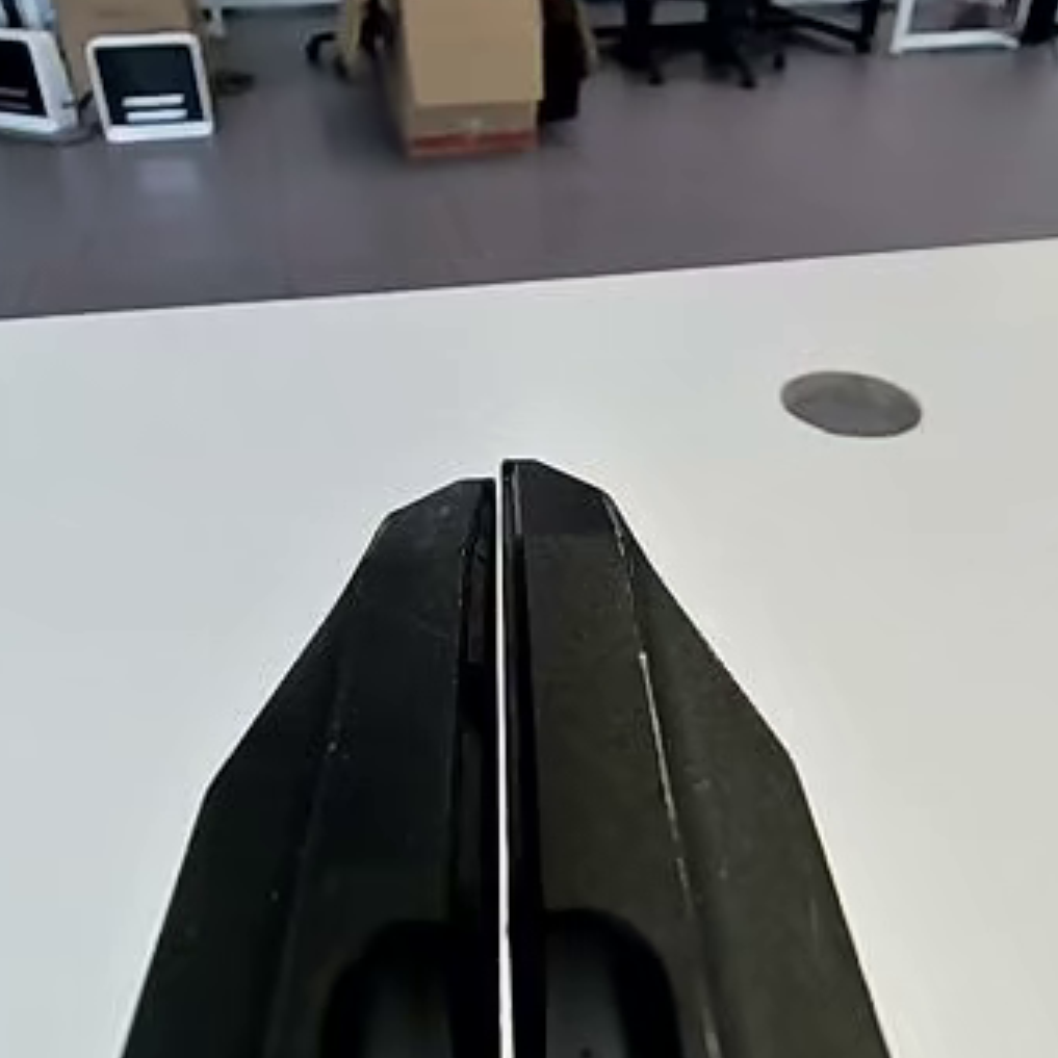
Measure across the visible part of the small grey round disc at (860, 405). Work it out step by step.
Physical span ~ 5.5 cm
Endpoints: (781, 405), (919, 405)
Apparent span = 919 - 781 = 138 px
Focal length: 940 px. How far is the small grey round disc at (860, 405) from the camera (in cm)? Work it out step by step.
Depth = focal length * physical span / apparent span = 940 * 5.5 / 138 = 37.5 cm
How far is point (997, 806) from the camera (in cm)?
23.3
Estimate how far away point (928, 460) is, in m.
0.361
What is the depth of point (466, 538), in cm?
8.3
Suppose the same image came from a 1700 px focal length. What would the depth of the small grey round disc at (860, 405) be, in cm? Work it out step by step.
Depth = focal length * physical span / apparent span = 1700 * 5.5 / 138 = 67.8 cm
